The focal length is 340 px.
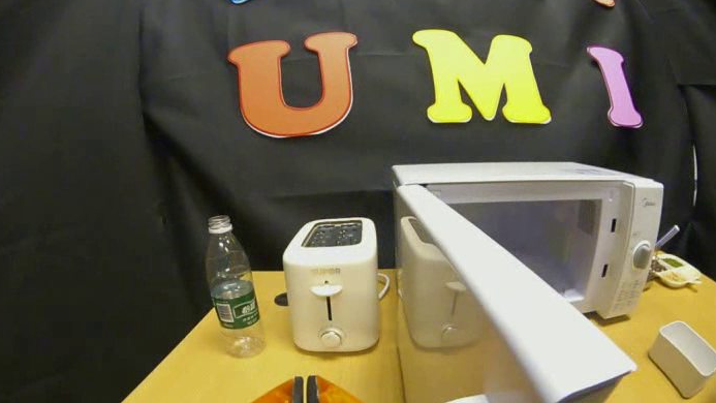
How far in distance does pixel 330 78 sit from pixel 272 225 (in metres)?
0.43

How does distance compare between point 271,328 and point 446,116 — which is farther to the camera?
point 446,116

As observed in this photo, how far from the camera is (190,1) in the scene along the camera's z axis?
681 millimetres

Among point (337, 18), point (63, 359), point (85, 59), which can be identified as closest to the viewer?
point (63, 359)

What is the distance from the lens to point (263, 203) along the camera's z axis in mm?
765

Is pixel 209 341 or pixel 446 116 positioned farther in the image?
pixel 446 116

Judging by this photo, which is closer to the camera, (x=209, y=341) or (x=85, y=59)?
(x=209, y=341)

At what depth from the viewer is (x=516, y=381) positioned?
0.268 ft

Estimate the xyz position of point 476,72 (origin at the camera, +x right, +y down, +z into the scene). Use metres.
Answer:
(0.319, -0.387, 0.774)

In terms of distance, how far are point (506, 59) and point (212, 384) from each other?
3.382 ft

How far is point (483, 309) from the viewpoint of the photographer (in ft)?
0.38

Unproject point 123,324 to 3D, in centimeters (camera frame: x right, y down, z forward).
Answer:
(-54.0, 31.7, 57.4)

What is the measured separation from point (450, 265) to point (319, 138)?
2.147 feet

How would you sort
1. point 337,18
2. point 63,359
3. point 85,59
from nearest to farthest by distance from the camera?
point 63,359 < point 85,59 < point 337,18

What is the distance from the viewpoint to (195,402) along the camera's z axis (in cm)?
29.0

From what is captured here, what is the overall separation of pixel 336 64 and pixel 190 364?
2.544 ft

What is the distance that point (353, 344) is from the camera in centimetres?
40.9

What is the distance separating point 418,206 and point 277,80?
2.071ft

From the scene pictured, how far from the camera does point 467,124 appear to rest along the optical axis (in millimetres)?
784

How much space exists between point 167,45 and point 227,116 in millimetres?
293

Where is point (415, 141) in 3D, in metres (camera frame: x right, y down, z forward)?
(0.142, -0.167, 0.783)

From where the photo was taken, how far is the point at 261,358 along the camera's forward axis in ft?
1.31

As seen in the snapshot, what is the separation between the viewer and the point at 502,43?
76.7 centimetres
